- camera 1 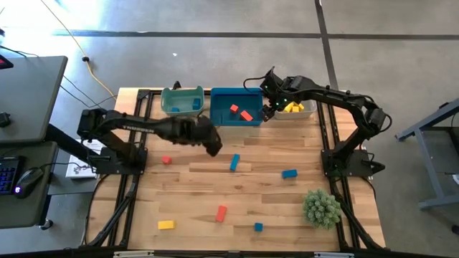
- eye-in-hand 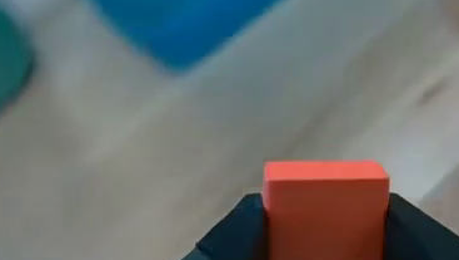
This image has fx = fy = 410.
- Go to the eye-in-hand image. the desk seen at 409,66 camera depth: 23.1 cm
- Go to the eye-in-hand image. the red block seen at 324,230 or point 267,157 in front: The red block seen at 324,230
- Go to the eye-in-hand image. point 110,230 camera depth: 23.0 cm
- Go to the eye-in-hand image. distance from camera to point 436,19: 23.6 cm
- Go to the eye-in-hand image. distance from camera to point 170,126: 24.0 cm
